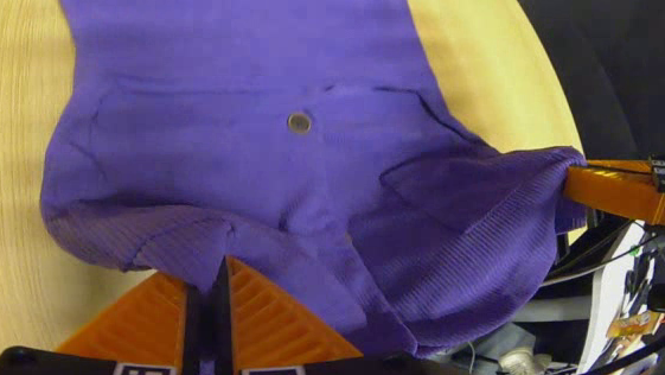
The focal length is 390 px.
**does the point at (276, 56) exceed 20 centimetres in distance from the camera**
yes

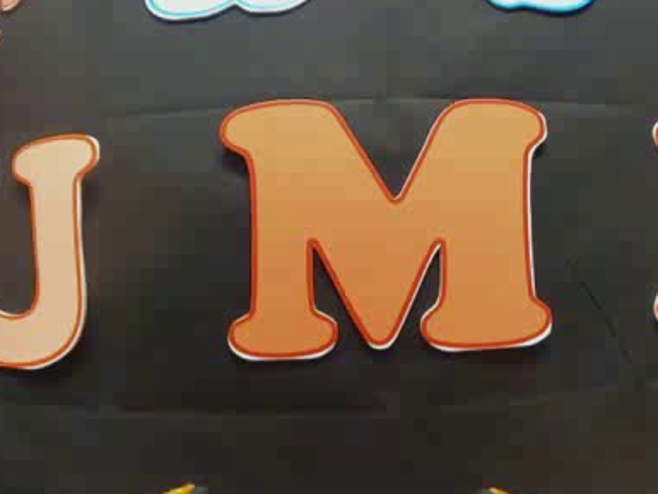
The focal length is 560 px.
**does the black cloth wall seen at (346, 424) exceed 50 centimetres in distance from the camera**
yes

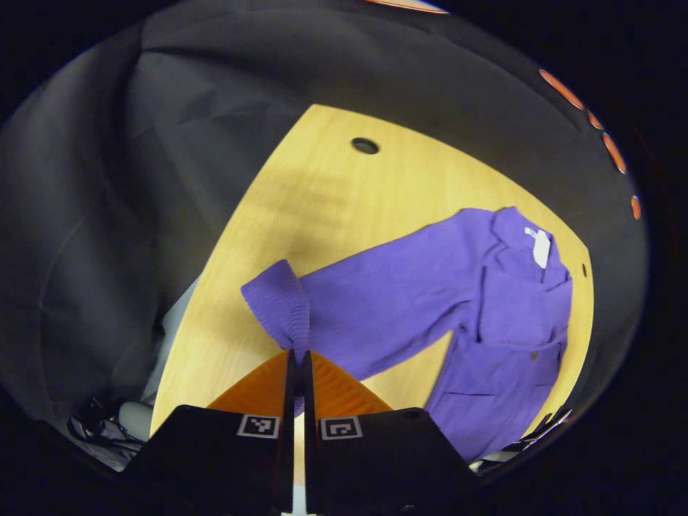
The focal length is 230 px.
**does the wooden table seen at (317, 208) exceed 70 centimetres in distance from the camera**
no

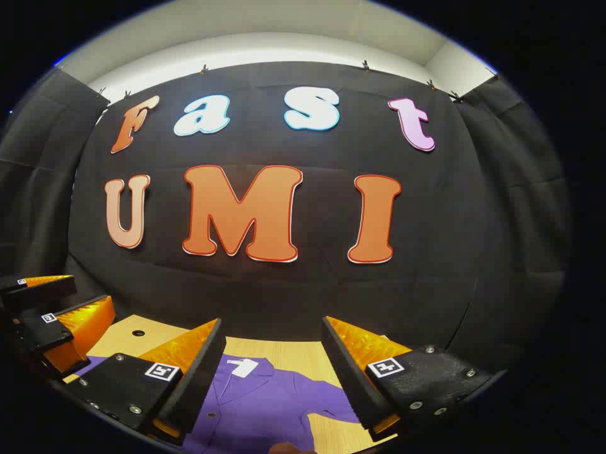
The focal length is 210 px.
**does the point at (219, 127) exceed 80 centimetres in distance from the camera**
no

